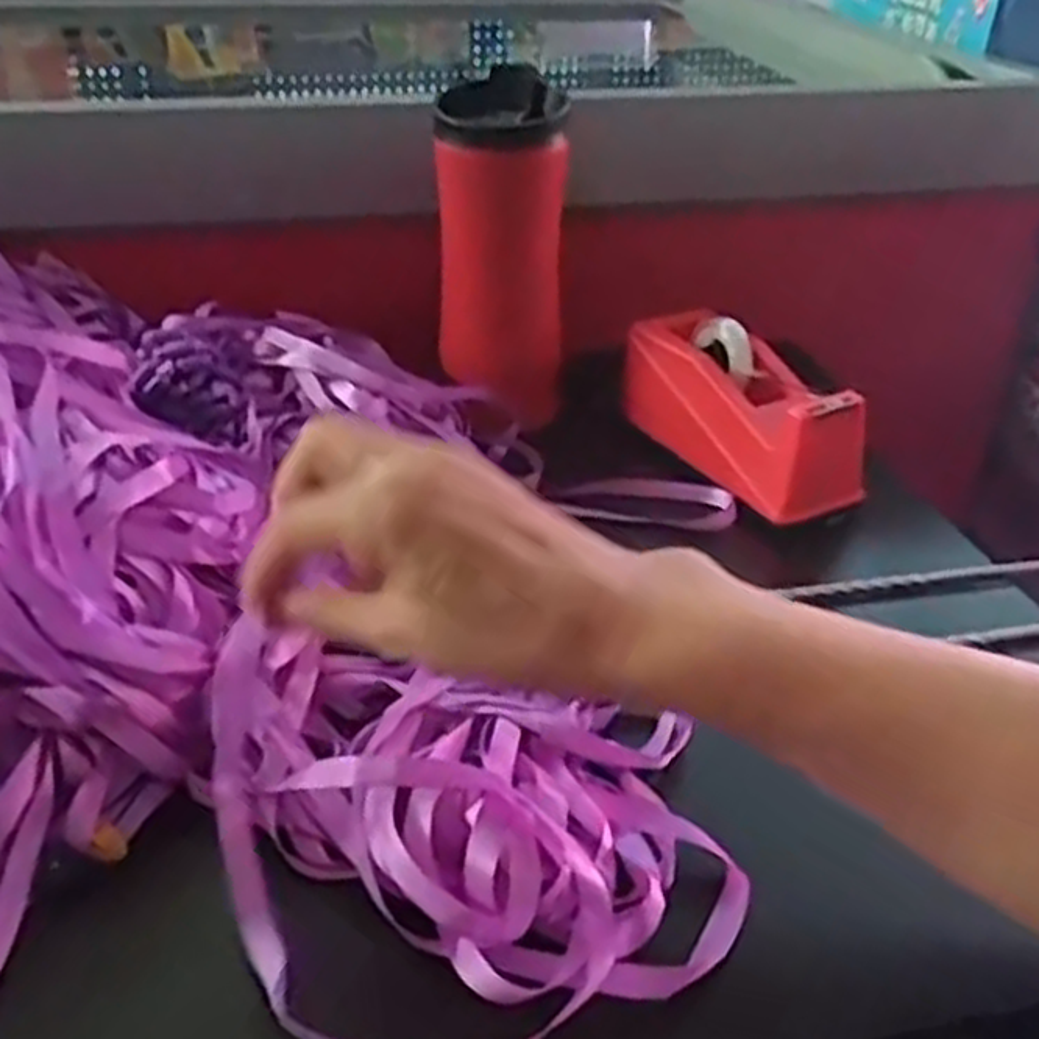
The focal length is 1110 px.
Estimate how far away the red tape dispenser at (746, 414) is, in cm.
61.5
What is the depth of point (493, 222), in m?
0.611
